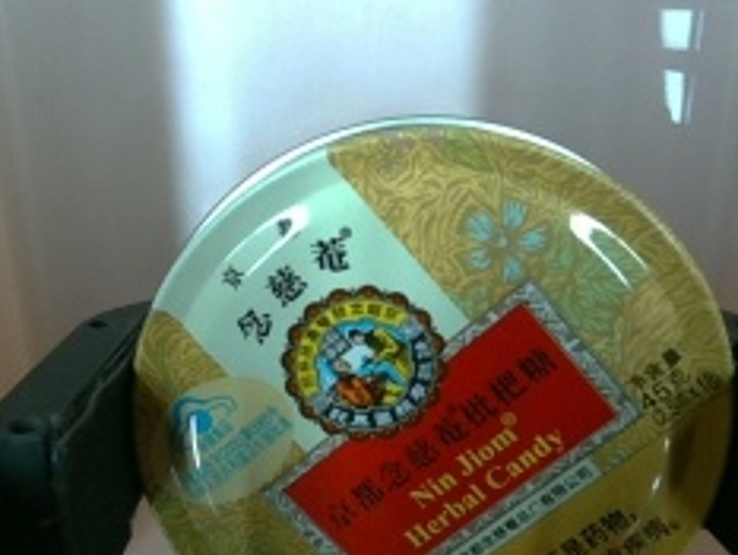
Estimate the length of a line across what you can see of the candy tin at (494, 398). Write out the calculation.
Physical size: about 6.2 cm
Edges: (137, 398), (726, 398)
Size in pixels = 726 - 137 = 589 px
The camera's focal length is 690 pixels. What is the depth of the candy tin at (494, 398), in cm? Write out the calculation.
Distance from the camera = focal length * physical size / size in pixels = 690 * 6.2 / 589 = 7.3 cm
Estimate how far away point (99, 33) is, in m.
0.125
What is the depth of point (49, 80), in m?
0.127
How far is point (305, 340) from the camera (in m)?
0.070
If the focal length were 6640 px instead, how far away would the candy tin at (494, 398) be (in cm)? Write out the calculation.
Distance from the camera = focal length * physical size / size in pixels = 6640 * 6.2 / 589 = 69.9 cm
